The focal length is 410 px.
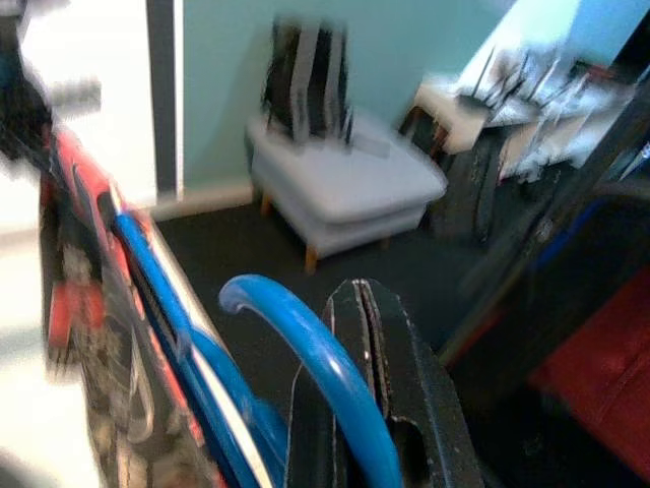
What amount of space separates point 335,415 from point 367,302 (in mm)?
29

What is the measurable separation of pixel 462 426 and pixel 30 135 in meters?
0.368

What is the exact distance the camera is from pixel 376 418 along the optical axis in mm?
61

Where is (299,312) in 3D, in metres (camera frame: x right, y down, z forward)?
(-0.005, 0.013, 0.072)

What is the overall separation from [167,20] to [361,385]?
1.231 meters

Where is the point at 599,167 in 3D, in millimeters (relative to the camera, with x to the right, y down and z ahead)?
(209, -54, 311)

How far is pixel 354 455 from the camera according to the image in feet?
0.202

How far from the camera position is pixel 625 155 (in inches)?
11.93

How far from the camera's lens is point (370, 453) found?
6.1 centimetres

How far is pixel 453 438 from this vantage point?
0.066 meters

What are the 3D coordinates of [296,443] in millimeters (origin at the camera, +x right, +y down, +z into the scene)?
(-5, 34, 68)

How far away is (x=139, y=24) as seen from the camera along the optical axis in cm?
103.5

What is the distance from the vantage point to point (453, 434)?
6.6cm

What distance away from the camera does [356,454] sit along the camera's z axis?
62 mm

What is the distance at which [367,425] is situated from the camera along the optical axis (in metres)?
0.061
